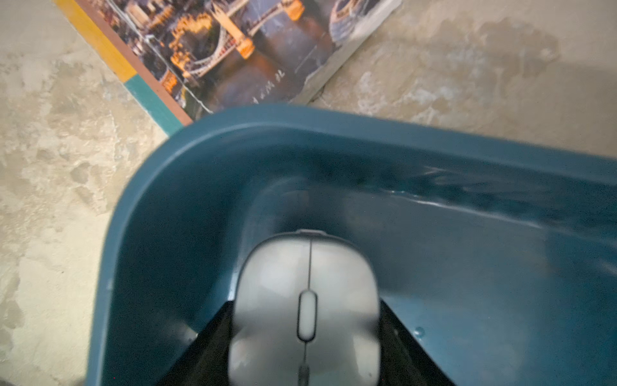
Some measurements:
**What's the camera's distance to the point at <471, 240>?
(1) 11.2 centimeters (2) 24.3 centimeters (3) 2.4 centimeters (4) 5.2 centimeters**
1

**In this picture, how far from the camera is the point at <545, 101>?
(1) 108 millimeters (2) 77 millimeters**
1

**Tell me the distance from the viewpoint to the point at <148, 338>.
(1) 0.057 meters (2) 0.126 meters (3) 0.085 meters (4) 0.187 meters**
3

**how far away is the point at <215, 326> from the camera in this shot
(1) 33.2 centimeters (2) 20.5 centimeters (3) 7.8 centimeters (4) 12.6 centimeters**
3

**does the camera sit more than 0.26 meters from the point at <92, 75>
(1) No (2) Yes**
1

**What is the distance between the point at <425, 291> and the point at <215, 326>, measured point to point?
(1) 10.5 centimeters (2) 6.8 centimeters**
1

